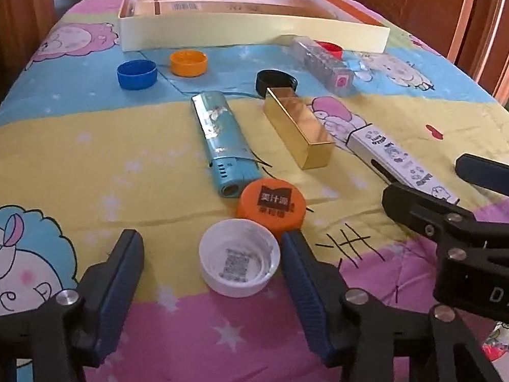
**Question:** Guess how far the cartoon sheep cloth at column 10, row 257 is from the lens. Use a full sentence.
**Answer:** From the lens, the cartoon sheep cloth at column 10, row 257 is about 11.2 centimetres away.

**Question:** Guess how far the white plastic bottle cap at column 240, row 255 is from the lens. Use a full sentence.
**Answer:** From the lens, the white plastic bottle cap at column 240, row 255 is about 11.7 centimetres away.

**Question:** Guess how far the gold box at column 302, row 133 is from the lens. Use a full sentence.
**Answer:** From the lens, the gold box at column 302, row 133 is about 16.3 centimetres away.

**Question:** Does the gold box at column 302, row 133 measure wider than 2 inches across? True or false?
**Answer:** False

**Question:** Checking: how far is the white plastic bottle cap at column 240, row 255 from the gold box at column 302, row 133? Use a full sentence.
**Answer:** The 3D distance between the white plastic bottle cap at column 240, row 255 and the gold box at column 302, row 133 comes to 7.8 centimetres.

